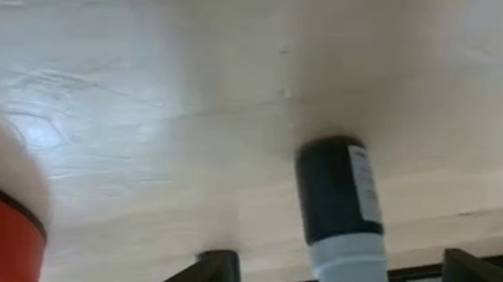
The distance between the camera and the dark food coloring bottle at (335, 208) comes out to 9.6 cm.
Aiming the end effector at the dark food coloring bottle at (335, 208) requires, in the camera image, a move up.
